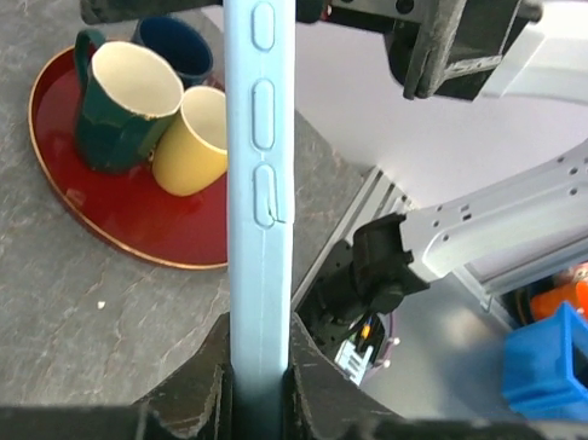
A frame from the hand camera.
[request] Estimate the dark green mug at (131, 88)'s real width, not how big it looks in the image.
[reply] 8.8 cm
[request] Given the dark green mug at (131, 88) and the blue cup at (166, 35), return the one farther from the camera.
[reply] The blue cup
